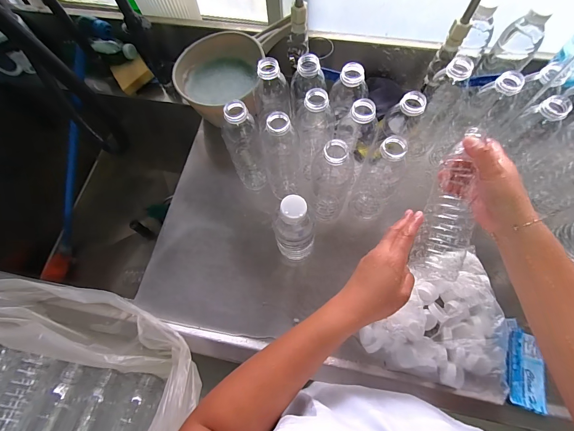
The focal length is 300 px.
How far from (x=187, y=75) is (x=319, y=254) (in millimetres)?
449

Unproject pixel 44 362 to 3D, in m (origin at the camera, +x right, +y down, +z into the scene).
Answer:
(-0.383, 0.231, 0.466)

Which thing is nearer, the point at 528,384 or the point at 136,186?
the point at 528,384

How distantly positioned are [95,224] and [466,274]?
3.537ft

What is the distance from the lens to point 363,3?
59.8cm

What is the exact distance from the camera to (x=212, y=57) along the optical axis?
628mm

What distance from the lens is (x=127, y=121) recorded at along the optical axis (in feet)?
2.90

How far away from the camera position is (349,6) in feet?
1.99

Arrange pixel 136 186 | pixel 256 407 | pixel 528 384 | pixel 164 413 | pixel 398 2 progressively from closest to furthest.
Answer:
pixel 256 407
pixel 164 413
pixel 528 384
pixel 398 2
pixel 136 186

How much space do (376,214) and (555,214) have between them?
31.2 cm

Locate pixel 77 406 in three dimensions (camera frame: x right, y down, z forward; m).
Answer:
(-0.334, 0.305, 0.471)

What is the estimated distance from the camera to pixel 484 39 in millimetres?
481

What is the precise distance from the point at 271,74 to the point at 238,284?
35.0cm

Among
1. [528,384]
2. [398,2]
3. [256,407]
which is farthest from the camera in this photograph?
[398,2]

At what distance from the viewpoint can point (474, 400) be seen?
44.1cm

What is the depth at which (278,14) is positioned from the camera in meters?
0.65

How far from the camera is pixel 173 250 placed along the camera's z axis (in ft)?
1.80

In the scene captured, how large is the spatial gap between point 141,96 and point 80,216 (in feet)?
1.73

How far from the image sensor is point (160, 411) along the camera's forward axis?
1.310 ft

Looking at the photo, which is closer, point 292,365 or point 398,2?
point 292,365

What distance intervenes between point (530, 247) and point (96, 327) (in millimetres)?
644

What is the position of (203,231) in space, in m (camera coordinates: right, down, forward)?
(-0.159, 0.031, 0.559)

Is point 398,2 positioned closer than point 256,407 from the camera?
No
